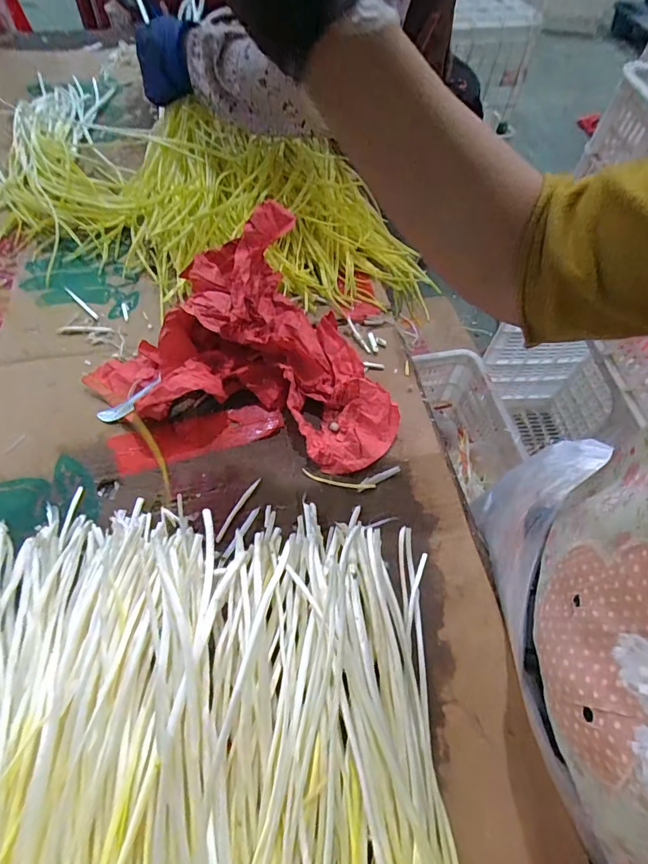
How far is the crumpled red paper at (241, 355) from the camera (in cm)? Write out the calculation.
Edges: (251, 215), (381, 458)
Real size ≈ 27.4 cm
Size in pixels = √((381 - 251)² + (458 - 215)²) = 276 px
Focal length ≈ 450 px
Depth = focal length × real size / size in pixels = 450 × 27.4 / 276 = 44.7 cm
